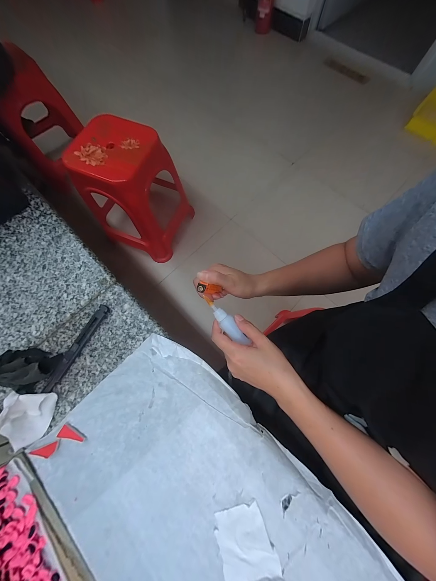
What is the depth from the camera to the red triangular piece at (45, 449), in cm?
25.5
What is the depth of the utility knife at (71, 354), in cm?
29.0
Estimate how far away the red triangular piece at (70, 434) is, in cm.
26.0
